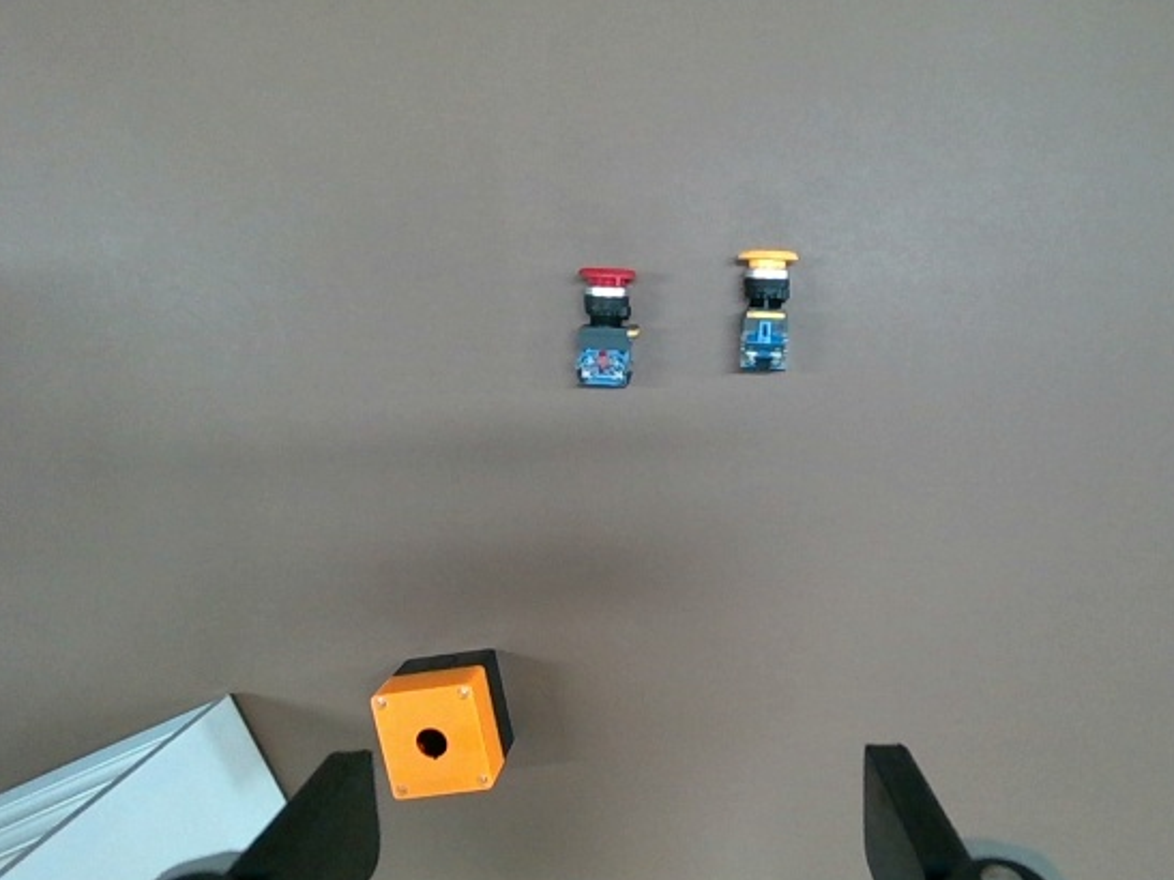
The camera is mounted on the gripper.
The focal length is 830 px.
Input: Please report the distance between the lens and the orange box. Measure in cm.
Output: 55.7 cm.
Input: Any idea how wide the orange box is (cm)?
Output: 9.0 cm.
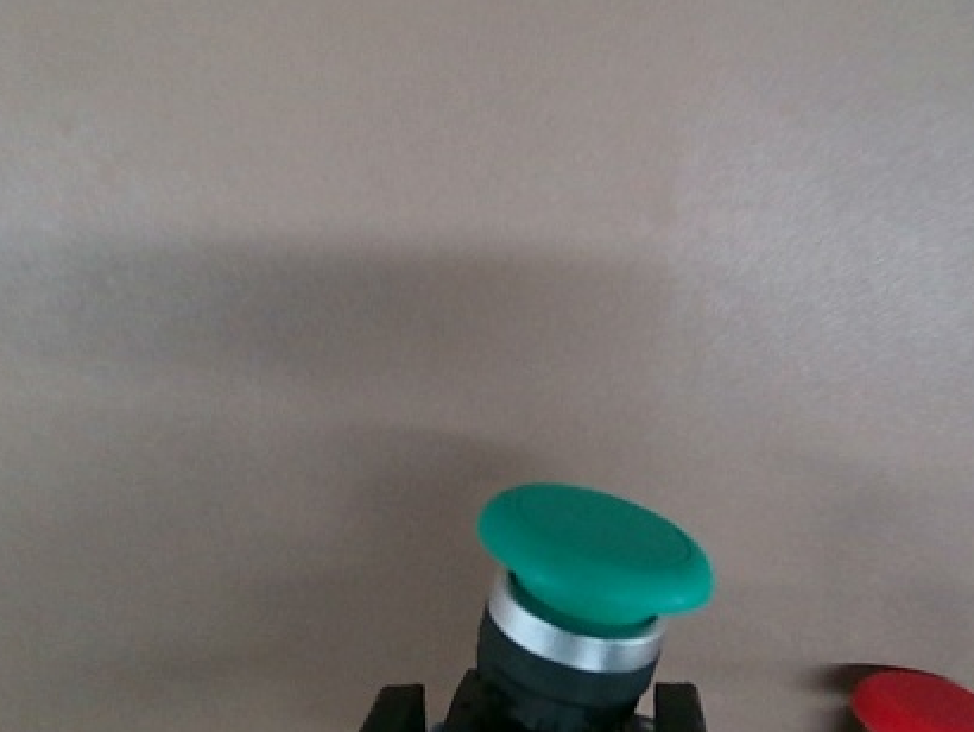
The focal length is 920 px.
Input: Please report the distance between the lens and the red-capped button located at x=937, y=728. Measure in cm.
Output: 21.7 cm.
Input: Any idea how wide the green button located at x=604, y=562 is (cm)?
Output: 3.9 cm.
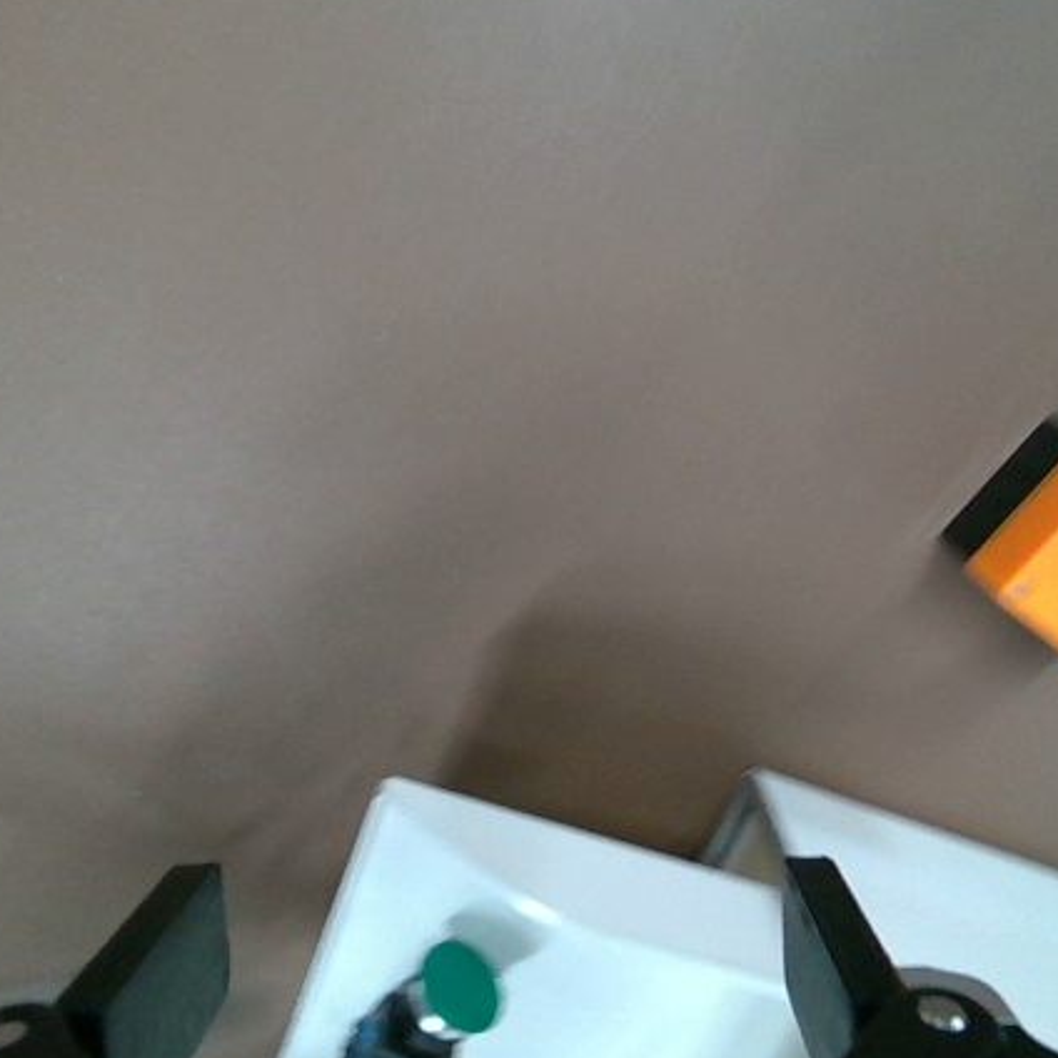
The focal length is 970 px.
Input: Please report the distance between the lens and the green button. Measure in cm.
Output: 38.2 cm.
